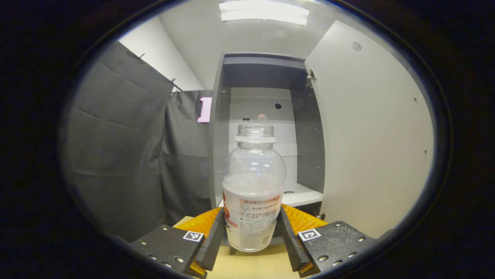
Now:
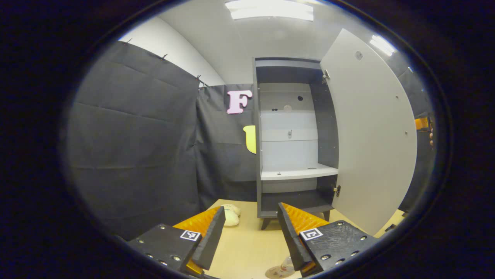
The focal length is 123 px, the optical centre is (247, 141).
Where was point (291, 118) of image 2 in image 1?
[265, 129]
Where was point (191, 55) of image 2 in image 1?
[172, 58]
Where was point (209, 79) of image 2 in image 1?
[185, 83]
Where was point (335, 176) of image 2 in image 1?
[319, 203]
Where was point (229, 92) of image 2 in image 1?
[202, 98]
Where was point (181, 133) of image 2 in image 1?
[146, 141]
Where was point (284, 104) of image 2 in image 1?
[259, 112]
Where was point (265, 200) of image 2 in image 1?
hidden
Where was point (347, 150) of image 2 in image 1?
[338, 173]
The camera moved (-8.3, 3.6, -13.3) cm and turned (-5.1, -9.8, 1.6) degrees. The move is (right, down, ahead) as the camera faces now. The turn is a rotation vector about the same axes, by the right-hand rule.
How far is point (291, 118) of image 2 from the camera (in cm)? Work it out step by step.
Same point in image 1: (265, 129)
Lens distortion: small
Corrected for the turn = (265, 129) rotated by (5.1, 9.8, -1.6) degrees = (287, 116)
Shift in x = 287 - 291 = -4 px, too small to triangulate
Depth by eye ≈ 76.9 cm
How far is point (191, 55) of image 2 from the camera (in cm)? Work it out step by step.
Same point in image 1: (172, 58)
Lens distortion: too large to triangulate
Depth by eye ≈ 159.1 cm
